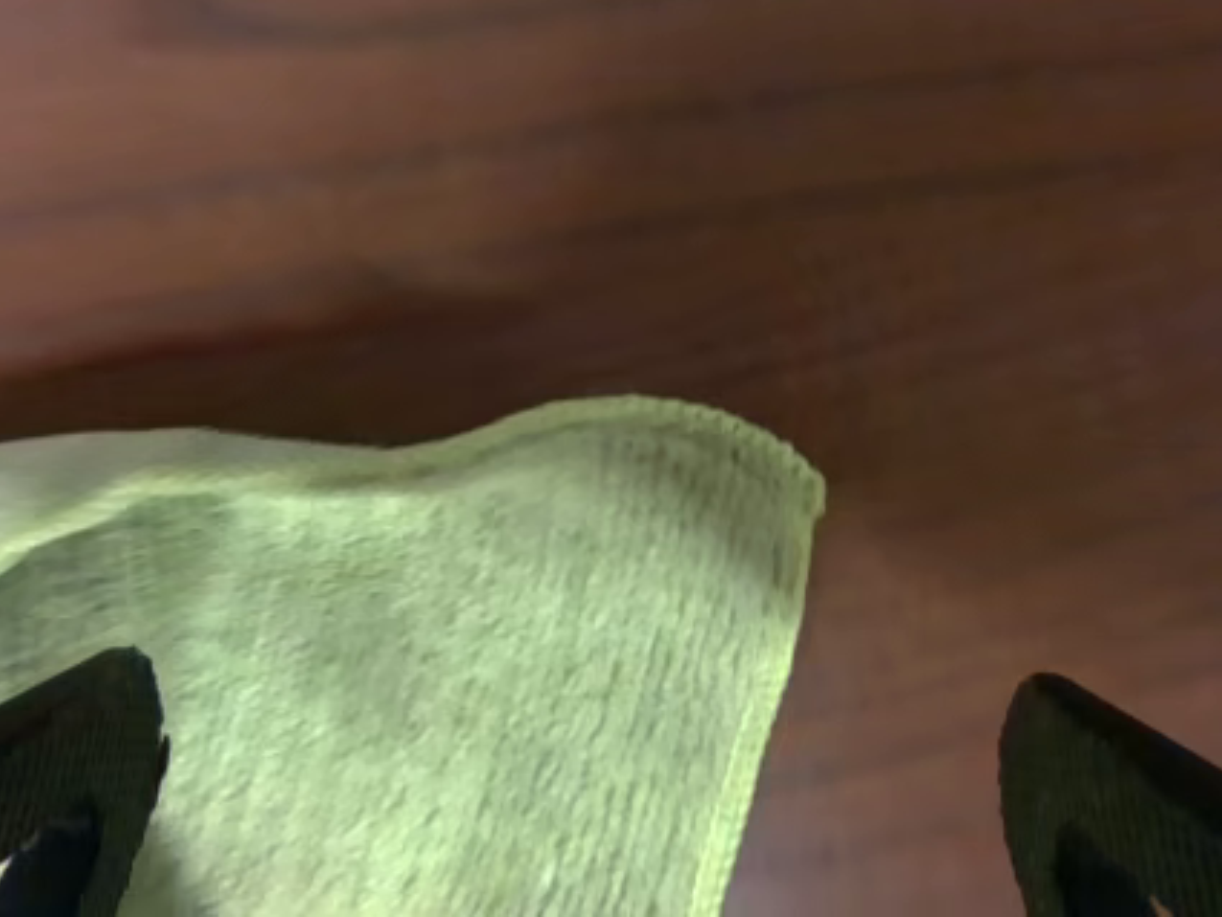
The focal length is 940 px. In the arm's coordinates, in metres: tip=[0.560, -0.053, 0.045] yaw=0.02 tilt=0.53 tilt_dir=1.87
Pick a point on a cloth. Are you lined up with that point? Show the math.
Cloth: pixel (461, 628)
Where the gripper would land: (628, 650)
Gap right in the image ~ -0.027 m
Gap up in the image ~ 0.003 m
Image right, in the arm's axes = (cos(yaw), sin(yaw)) = (cos(0.02), sin(0.02)) = (1.000, 0.020)
Image up, in the arm's axes = (-sin(yaw), cos(yaw)) = (-0.020, 1.000)
Move = gap right * image right + gap up * image up = -0.027 * (1.000, 0.020) + 0.003 * (-0.020, 1.000) = (-0.027, 0.002) m
Target = tip + move = (0.560, -0.053) + (-0.027, 0.002) = (0.533, -0.051) m
Length of the move = sqrt((-0.027)**2 + 0.002**2) = 0.027 m
Lined up (within 0.02 m)? 0.027 >= 0.02, so no
